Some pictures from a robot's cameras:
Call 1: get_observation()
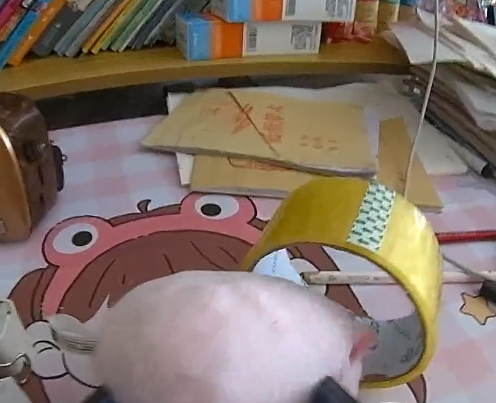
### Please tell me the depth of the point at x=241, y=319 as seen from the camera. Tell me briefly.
Looks like 13 cm.

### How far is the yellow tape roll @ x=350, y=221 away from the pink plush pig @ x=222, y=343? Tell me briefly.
I get 7 cm.

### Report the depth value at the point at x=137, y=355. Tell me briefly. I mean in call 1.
Depth: 12 cm.

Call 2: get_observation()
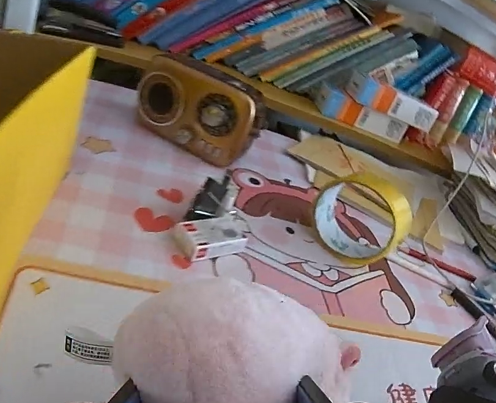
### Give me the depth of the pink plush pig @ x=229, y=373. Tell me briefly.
It's about 12 cm away.

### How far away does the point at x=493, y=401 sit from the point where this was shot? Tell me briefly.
19 cm from the camera.

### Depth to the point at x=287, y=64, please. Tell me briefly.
Its depth is about 70 cm.

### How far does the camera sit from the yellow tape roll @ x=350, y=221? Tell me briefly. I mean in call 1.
Roughly 17 cm.

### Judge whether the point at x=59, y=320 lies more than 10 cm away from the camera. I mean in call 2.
yes

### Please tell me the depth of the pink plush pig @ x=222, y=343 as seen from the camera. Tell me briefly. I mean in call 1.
Close to 12 cm.

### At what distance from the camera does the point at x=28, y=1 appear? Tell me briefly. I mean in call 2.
Maybe 53 cm.

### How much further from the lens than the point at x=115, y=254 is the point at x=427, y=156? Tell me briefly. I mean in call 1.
About 12 cm.

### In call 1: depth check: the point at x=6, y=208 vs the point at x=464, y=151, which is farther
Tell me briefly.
Probably the point at x=464, y=151.

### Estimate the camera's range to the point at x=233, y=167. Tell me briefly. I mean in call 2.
Somewhere near 52 cm.

